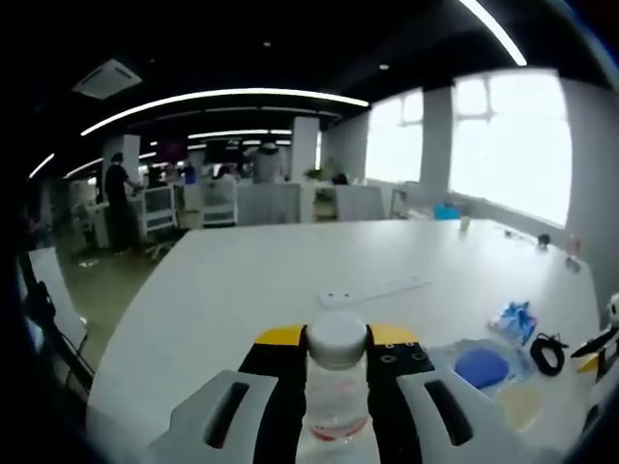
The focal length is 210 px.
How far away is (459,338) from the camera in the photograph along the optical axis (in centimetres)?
28.5

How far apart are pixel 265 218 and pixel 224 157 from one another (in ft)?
6.647

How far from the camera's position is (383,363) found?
0.224ft

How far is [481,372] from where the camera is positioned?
0.193 m

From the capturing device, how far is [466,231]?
101.2cm

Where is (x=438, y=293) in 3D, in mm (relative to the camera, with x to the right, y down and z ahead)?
(262, 133, 434)

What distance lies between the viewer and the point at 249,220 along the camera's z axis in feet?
4.510

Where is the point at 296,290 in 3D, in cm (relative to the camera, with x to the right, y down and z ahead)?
(-7.3, 11.5, 43.7)

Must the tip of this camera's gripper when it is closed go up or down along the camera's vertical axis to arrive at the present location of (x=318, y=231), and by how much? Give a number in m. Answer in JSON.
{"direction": "up", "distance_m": 0.078}

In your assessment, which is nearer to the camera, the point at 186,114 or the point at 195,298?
the point at 195,298

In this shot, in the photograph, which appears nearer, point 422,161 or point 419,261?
point 419,261

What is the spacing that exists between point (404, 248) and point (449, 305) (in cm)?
35.0

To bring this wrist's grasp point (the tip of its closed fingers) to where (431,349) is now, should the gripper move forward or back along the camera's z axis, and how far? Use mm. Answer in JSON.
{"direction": "forward", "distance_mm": 128}

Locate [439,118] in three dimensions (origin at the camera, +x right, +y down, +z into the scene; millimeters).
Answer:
(1613, -1760, 2332)

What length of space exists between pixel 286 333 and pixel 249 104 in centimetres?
532.4

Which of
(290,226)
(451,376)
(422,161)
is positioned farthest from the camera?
(422,161)

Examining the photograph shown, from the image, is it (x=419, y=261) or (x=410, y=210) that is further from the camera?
(x=410, y=210)

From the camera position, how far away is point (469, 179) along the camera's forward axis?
7.002 ft

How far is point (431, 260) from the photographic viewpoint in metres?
0.618

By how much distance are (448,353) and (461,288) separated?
26.7cm

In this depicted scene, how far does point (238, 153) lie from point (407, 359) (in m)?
3.338

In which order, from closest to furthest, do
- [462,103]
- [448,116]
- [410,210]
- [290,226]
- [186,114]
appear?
[290,226] → [410,210] → [462,103] → [448,116] → [186,114]

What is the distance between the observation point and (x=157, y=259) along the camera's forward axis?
1969mm

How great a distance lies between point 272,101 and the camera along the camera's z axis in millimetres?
3949

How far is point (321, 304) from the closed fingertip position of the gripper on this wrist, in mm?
285

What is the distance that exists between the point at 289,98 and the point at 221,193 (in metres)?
3.341

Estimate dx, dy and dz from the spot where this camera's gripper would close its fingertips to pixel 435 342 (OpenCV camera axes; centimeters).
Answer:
(18.4, 12.9, 16.2)
